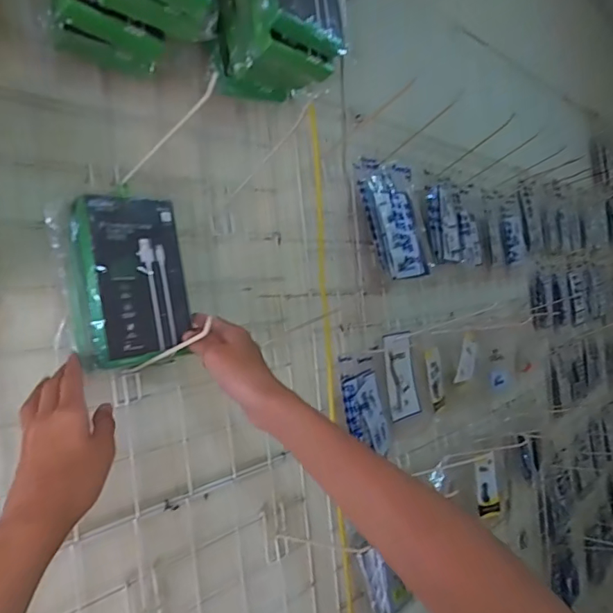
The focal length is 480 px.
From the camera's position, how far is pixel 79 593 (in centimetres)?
44.4

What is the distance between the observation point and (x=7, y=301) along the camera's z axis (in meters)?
0.421

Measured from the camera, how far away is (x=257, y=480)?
58.7cm

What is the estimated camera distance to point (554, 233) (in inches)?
50.33

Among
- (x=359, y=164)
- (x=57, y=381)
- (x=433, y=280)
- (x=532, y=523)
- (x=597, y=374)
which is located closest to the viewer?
(x=57, y=381)

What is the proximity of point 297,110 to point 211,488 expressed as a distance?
500mm

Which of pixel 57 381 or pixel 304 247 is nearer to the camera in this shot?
pixel 57 381

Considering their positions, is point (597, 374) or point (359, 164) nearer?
point (359, 164)

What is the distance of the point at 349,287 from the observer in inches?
28.84

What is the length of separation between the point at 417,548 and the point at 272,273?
0.411 m

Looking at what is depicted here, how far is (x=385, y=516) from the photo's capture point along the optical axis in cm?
31.2

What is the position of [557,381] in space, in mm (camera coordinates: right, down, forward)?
(684, 205, 1294)

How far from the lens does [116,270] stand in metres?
0.429

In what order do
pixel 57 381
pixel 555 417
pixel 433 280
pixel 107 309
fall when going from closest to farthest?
pixel 57 381 < pixel 107 309 < pixel 433 280 < pixel 555 417

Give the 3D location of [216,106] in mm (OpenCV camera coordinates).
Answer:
(-112, -250, 594)

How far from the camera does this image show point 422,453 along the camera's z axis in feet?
2.822

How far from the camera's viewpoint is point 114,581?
463mm

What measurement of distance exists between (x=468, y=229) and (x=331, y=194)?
37.0cm

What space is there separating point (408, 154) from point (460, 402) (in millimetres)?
472

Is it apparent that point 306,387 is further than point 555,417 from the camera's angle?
No

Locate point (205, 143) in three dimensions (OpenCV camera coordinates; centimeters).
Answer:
(-12.3, -19.8, 57.9)

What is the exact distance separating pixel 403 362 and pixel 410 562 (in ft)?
1.649

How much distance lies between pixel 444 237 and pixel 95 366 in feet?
2.080
